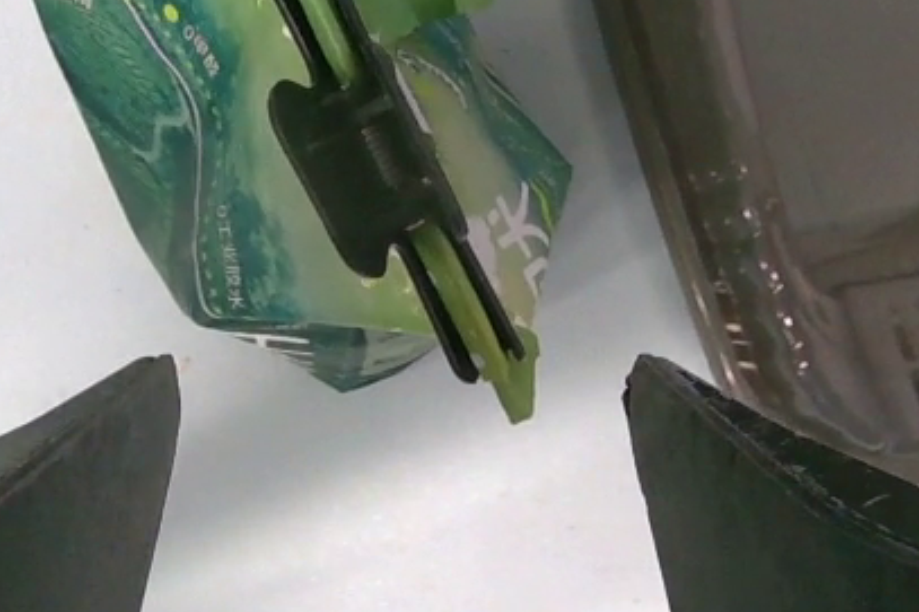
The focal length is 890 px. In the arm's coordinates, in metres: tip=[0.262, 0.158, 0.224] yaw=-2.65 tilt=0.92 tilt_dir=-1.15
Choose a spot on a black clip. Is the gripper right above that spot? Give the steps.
Black clip: at (360, 152)
Spot straight below the gripper: (365, 333)
Error right in the image ≈ -0.007 m
Error up in the image ≈ 0.039 m
Image right, in the arm's axes = (cos(yaw), sin(yaw)) = (cos(-2.65), sin(-2.65)) = (-0.882, -0.472)
Image up, in the arm's axes = (-sin(yaw), cos(yaw)) = (0.472, -0.882)
Move = error right × image right + error up × image up = -0.007 × (-0.882, -0.472) + 0.039 × (0.472, -0.882) = (0.025, -0.031) m
Target = tip + move = (0.262, 0.158) + (0.025, -0.031) = (0.287, 0.127) m
Distance to move = √(0.025² + (-0.031)²) = 0.040 m
Lined up (within 0.02 m)? 0.040 ≥ 0.02, so no
